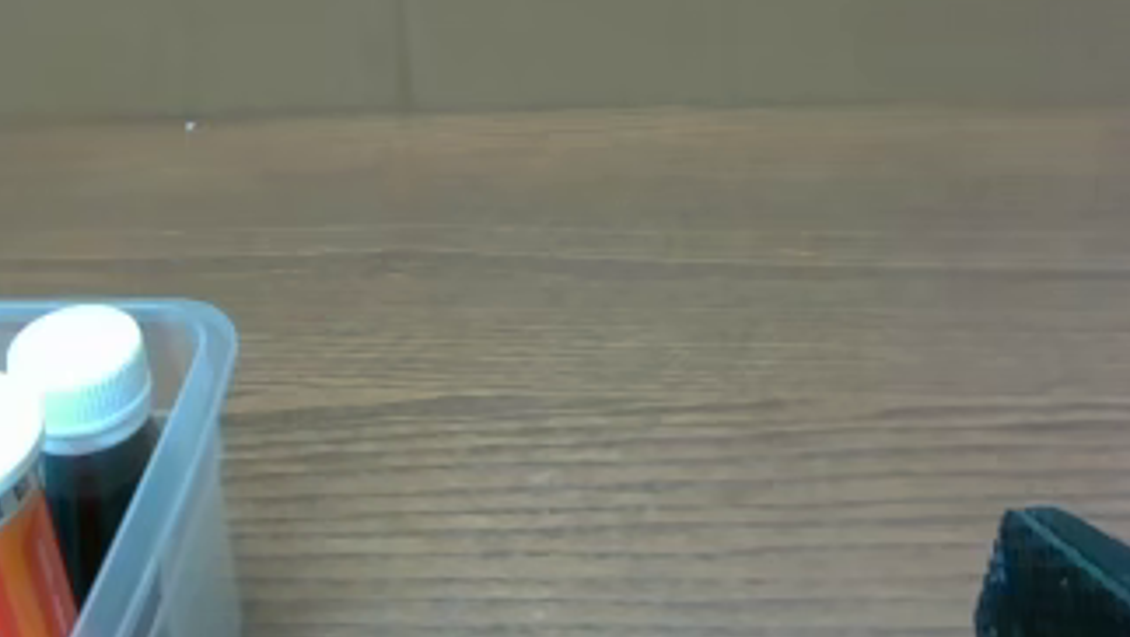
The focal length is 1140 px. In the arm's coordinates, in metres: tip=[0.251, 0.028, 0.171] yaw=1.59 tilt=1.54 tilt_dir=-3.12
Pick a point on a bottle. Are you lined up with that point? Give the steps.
Bottle: pixel (75, 351)
Spot straight below the gripper: below the image
Gap right in the image ~ -0.085 m
Gap up in the image ~ 0.138 m
Image right, in the arm's axes = (cos(yaw), sin(yaw)) = (cos(1.59), sin(1.59)) = (-0.019, 1.000)
Image up, in the arm's axes = (-sin(yaw), cos(yaw)) = (-1.000, -0.019)
Move = gap right * image right + gap up * image up = -0.085 * (-0.019, 1.000) + 0.138 * (-1.000, -0.019) = (-0.136, -0.088) m
Target = tip + move = (0.251, 0.028) + (-0.136, -0.088) = (0.115, -0.060) m
Length of the move = sqrt((-0.136)**2 + (-0.088)**2) = 0.162 m
Lined up (within 0.02 m)? 0.162 >= 0.02, so no
